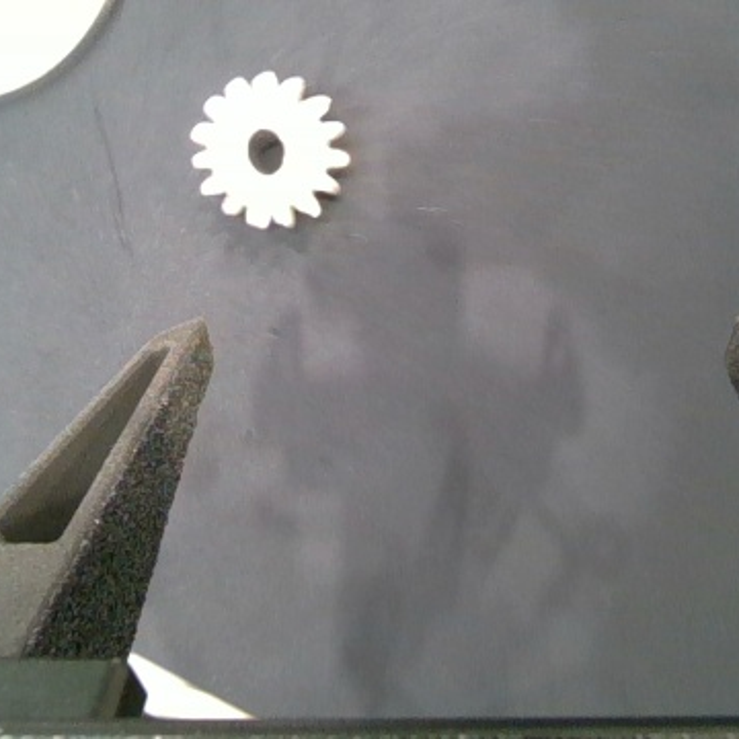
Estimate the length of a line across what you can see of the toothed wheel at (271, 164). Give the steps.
Actual size ≈ 5.1 cm
Edges: (256, 78), (283, 225)
Size in pixels = √((283 − 256)² + (225 − 78)²) = 149 px
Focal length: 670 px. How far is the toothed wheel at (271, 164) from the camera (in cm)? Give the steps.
Depth = focal length × actual size ÷ size in pixels = 670 × 5.1 ÷ 149 = 22.9 cm
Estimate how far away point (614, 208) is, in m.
0.26
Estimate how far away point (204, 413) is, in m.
0.27
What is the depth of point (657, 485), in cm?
27.9
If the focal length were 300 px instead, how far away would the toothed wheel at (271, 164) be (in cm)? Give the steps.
Depth = focal length × actual size ÷ size in pixels = 300 × 5.1 ÷ 149 = 10.3 cm
